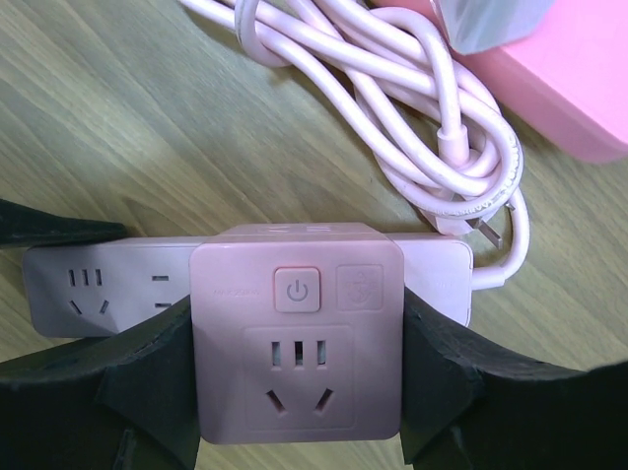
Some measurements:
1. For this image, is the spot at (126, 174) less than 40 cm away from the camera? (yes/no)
Yes
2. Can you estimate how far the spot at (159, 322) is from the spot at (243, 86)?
Roughly 11.7 cm
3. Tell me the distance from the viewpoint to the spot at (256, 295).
Roughly 10.4 cm
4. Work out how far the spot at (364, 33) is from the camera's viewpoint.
Roughly 14.7 cm
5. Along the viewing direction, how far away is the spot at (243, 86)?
Roughly 17.7 cm
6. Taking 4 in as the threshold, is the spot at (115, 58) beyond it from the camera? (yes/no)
Yes
